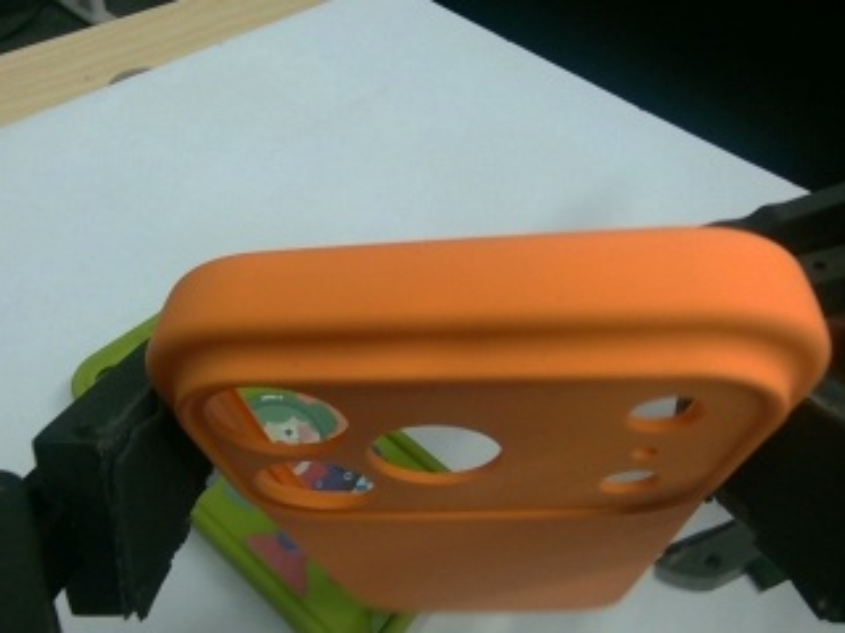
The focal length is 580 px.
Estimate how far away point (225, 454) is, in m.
0.080
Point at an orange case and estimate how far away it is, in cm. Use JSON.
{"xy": [508, 336], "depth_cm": 5.8}
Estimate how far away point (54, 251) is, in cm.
26.0
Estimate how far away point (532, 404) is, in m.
0.064
